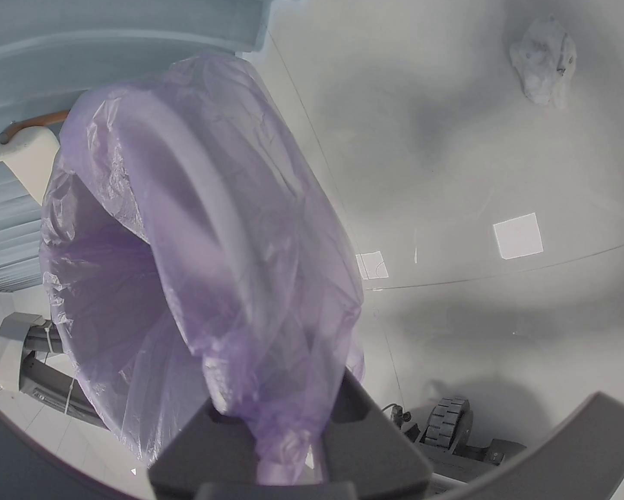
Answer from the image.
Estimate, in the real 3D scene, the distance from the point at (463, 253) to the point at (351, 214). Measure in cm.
24.3

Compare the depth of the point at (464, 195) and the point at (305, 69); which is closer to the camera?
point at (464, 195)

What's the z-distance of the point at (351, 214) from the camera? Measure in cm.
49.5

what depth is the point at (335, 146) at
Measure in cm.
46.2

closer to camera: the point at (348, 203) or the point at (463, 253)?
point at (463, 253)

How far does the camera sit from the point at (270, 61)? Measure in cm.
49.8

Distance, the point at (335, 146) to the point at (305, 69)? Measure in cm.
21.4

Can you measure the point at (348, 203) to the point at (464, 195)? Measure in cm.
23.9

